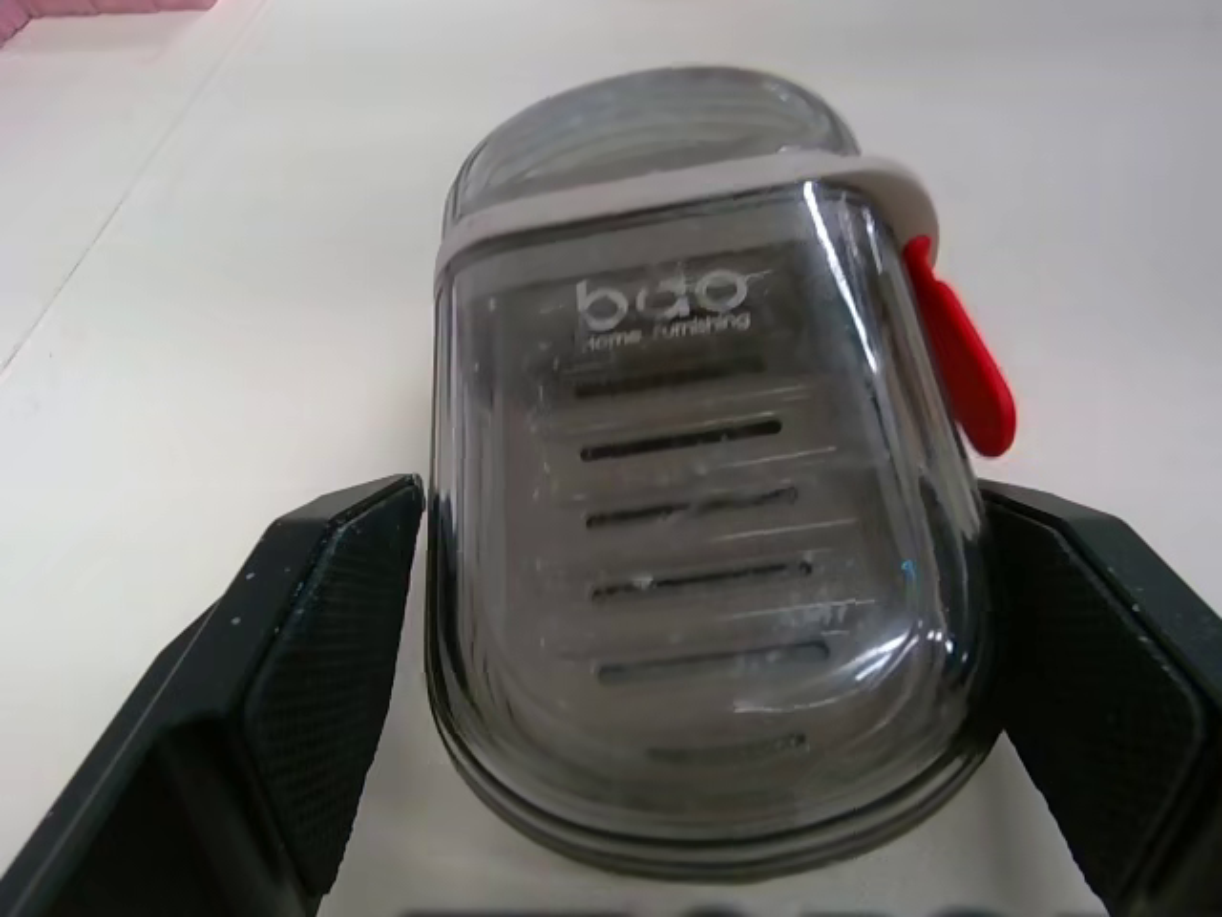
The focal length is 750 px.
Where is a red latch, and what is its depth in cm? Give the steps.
Pixel: (978, 390)
Edges: (905, 248), (1006, 449)
Size in pixels = sqrt((1006 - 905)^2 + (449 - 248)^2) = 225 px
Physical size ≈ 3.1 cm
Distance = focal length * physical size / size in pixels = 750 * 3.1 / 225 = 10.3 cm
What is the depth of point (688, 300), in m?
0.09
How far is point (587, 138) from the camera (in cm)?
11.3
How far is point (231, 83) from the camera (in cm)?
21.0
